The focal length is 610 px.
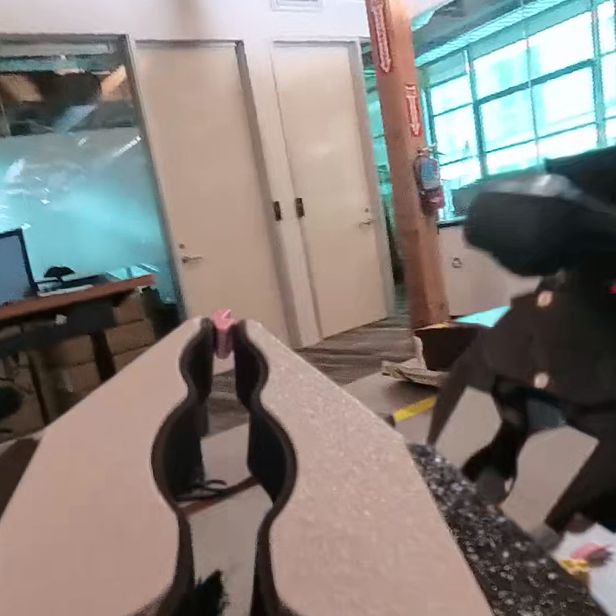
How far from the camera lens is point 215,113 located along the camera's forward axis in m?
4.740

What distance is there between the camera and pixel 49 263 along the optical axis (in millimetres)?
3820

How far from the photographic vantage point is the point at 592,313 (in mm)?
293

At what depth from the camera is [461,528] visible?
0.082m

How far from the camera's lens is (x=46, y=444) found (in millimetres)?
87

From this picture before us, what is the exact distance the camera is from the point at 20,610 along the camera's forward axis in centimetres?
6.2

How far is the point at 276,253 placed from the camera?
5.103m
